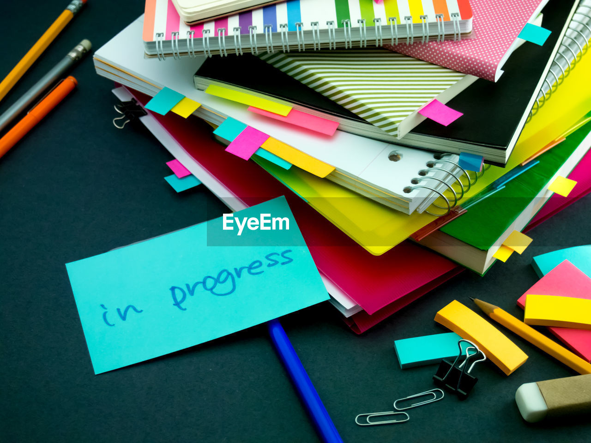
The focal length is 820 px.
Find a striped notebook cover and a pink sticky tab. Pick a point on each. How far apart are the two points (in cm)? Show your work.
Striped notebook cover: pixel (374, 84), depth: about 44.6 cm
Pink sticky tab: pixel (301, 120), depth: about 45.8 cm
Gap across the image: about 4.4 cm
Depth gap = 45.8 - 44.6 = 1.2 cm
Distance = sqrt(gap across the image^2 + depth gap^2) = sqrt(4.4^2 + 1.2^2) = 4.6 cm
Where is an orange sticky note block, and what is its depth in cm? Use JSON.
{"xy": [482, 335], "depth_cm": 41.5}
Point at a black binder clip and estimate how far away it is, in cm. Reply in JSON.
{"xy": [460, 371], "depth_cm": 39.8}
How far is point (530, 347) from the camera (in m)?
0.420
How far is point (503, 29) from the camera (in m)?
0.456
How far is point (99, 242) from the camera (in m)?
0.469
